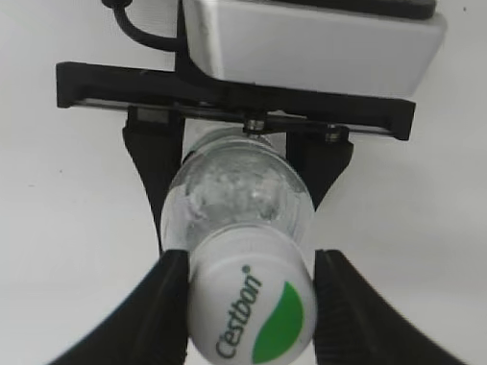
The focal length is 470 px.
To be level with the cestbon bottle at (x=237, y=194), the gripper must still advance 3.9 centimeters.
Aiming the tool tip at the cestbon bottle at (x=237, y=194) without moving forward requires 0.4 centimeters to the left and 0.7 centimeters up.
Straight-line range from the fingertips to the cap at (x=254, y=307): 2.3 centimeters.
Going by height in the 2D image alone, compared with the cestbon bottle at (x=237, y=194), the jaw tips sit lower.
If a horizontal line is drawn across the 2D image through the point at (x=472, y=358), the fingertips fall above it.
